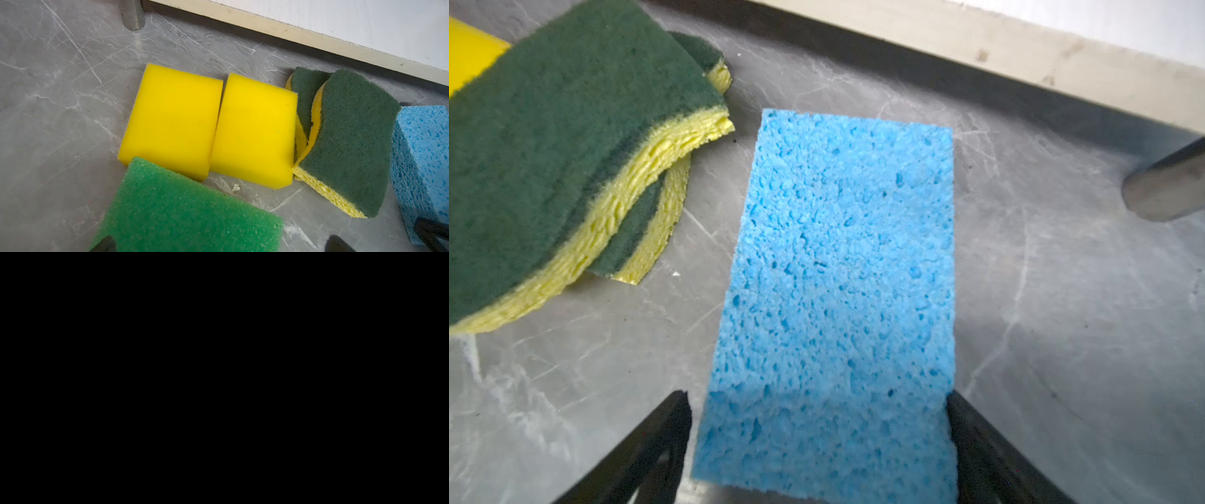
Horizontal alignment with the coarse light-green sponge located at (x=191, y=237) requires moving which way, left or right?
Left.

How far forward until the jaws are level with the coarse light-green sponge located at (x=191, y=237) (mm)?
33 mm.

